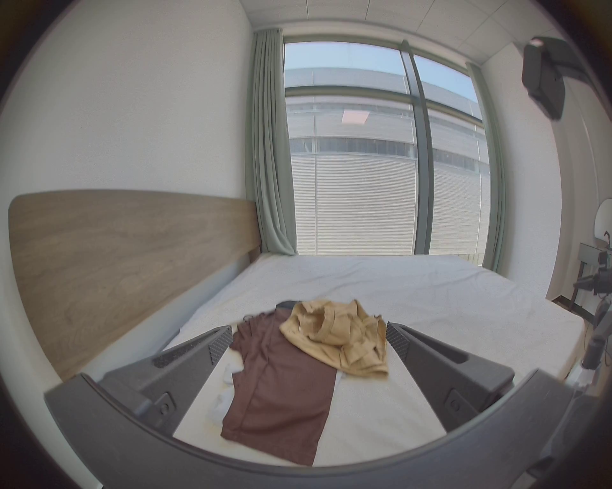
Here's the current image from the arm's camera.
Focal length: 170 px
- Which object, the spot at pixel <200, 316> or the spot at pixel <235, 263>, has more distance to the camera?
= spot at pixel <235, 263>
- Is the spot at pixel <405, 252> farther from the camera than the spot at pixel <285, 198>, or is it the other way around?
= spot at pixel <405, 252>
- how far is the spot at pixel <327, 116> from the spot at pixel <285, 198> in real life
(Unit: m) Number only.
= 0.9
